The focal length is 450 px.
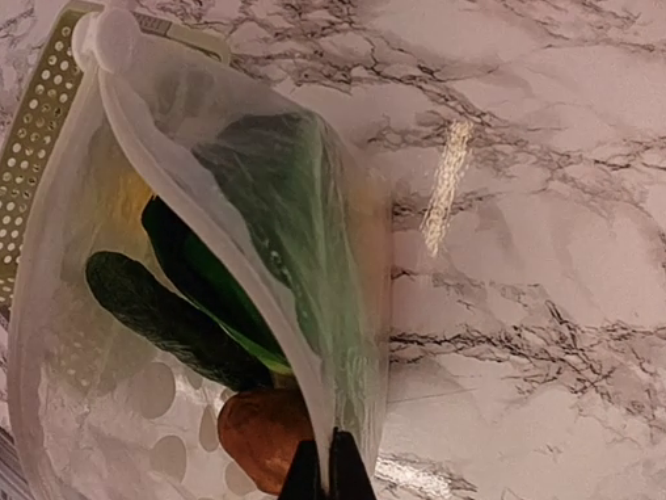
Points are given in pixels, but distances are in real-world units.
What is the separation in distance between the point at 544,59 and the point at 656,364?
24.5 centimetres

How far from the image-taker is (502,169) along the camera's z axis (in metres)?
0.31

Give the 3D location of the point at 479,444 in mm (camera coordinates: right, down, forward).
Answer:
(111, 147, 311)

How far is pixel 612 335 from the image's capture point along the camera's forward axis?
0.29 meters

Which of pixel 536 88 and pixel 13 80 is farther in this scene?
pixel 13 80

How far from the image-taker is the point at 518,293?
305 millimetres

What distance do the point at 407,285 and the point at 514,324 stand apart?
0.08m

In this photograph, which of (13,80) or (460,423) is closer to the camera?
(460,423)

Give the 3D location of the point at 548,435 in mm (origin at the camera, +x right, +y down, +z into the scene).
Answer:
(163, 140, 297)

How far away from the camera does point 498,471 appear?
30.6 centimetres

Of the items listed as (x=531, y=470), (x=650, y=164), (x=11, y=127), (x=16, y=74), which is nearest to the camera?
(x=650, y=164)

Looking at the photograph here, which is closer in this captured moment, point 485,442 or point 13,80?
point 485,442

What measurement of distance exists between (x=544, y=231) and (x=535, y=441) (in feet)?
0.52

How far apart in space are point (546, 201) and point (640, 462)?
0.23 metres

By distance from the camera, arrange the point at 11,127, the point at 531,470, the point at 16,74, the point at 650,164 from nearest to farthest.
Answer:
the point at 650,164, the point at 531,470, the point at 11,127, the point at 16,74

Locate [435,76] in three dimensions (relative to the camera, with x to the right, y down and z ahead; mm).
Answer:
(79, -129, 318)

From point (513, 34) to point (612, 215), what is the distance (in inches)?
6.08

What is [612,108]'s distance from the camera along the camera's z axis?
0.929 ft

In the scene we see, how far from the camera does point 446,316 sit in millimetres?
318

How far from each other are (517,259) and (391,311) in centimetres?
9.9

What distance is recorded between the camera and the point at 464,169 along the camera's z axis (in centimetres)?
31.4

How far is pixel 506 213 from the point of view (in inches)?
12.08

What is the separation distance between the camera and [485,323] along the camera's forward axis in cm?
31.1
